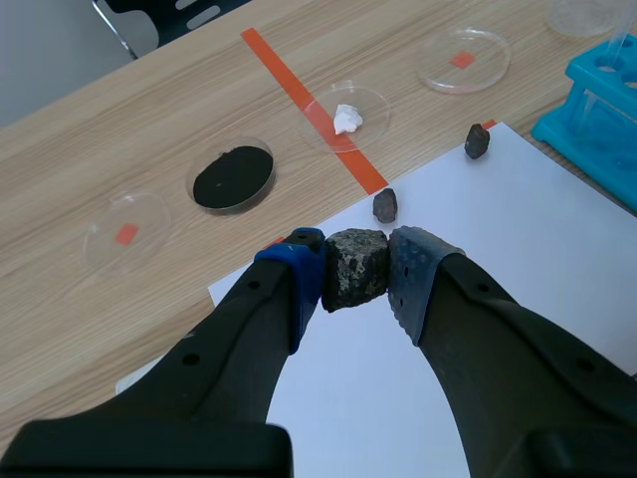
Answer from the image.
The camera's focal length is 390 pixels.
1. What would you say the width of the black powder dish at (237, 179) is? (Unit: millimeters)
81
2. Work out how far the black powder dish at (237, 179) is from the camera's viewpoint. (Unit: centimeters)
37.4
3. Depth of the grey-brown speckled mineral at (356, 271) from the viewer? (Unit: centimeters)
13.9
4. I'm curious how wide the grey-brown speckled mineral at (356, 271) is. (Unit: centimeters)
2.4
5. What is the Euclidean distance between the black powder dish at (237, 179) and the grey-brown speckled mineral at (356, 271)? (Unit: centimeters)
26.3
